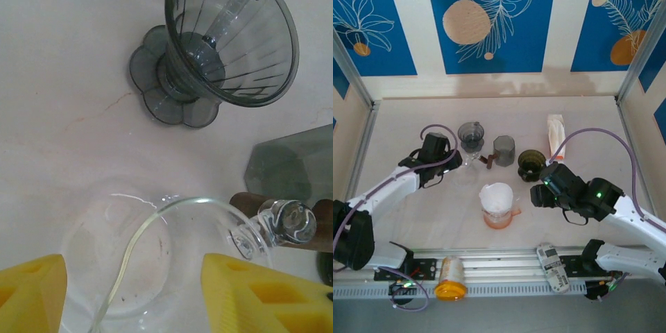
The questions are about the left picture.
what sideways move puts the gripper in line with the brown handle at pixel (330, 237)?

Should be 4.6 in right.

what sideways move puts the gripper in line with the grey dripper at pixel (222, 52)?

Should be 2.9 in right.

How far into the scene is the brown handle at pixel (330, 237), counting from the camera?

It's about 6.3 in away.

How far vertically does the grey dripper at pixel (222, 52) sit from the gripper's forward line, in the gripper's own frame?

2.3 in up in the wrist view.

